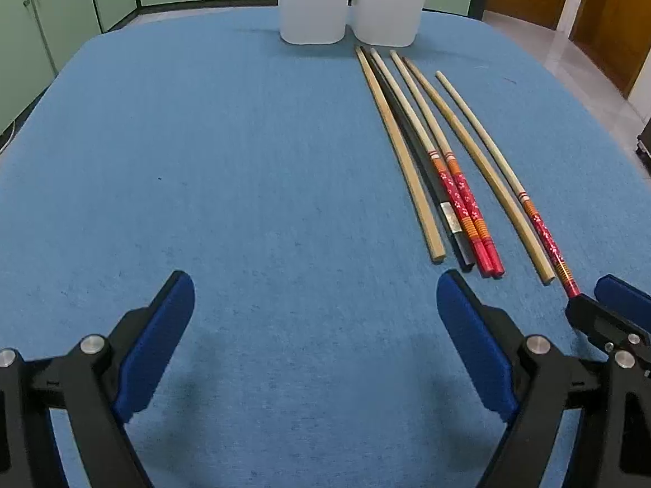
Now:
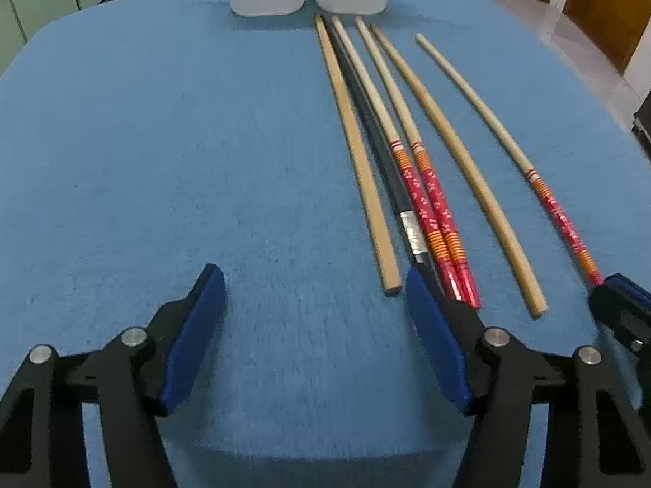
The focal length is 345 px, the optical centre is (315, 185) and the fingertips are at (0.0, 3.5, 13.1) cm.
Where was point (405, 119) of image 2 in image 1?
[438, 135]
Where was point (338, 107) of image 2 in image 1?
[385, 125]
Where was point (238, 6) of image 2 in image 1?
[288, 35]
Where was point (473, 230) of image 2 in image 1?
[494, 218]
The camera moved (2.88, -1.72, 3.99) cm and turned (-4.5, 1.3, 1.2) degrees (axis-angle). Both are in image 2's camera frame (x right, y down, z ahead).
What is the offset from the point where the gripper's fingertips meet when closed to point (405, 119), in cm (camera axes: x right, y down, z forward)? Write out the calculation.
Match in image 1: (438, 135)
Lens distortion: too large to triangulate
Estimated depth ≈ 18.1 cm
Right of the camera ≈ 4.9 cm
Down from the camera ≈ -3.6 cm
From the fingertips = (right, down, depth) - fingertips = (4.9, -3.6, 18.1) - (0.0, 3.5, 13.1) = (4.9, -7.1, 5.0) cm
Would closing now pinch that exact spot? no
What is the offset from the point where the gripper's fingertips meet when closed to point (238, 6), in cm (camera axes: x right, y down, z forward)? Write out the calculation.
Match in image 1: (288, 35)
Lens distortion: too large to triangulate
Estimated depth ≈ 25.8 cm
Right of the camera ≈ -6.5 cm
Down from the camera ≈ -15.2 cm
From the fingertips = (right, down, depth) - fingertips = (-6.5, -15.2, 25.8) - (0.0, 3.5, 13.1) = (-6.5, -18.7, 12.7) cm
Would closing now pinch that exact spot? no
